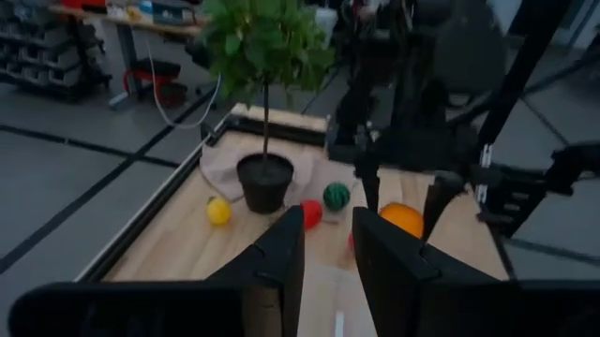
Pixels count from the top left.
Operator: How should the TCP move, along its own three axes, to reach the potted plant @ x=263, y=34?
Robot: Left by 2.5 in / up by 3.6 in / forward by 14.0 in.
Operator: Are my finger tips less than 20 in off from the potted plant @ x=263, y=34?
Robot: Yes.
